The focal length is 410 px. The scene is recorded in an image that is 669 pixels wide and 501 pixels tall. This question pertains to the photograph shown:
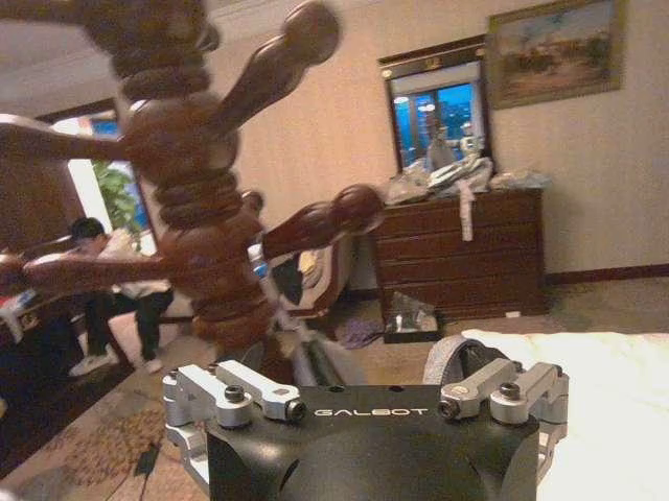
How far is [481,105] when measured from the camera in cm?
300.2

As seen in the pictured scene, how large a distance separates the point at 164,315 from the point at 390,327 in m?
1.821

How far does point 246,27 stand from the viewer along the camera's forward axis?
10.672 ft

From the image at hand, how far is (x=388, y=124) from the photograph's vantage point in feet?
10.600

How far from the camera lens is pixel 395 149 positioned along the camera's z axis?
321.1 cm

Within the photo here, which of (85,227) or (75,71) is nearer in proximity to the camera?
(85,227)

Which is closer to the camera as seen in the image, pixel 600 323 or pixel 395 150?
pixel 600 323

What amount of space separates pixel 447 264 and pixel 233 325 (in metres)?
2.761

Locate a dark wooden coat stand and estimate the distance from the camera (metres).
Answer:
(200,208), 0.303 metres

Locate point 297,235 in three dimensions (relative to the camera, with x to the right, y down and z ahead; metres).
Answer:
(-0.025, -0.013, 0.272)

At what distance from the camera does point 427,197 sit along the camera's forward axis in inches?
114.98

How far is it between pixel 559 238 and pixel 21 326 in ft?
12.189

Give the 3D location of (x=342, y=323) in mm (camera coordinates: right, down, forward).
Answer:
(49, 530, 3216)

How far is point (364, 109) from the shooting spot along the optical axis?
10.617ft

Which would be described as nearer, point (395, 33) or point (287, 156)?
point (395, 33)

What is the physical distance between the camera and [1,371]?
8.268 ft

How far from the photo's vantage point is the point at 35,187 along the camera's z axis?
12.630 ft

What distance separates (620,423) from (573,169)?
8.185 ft
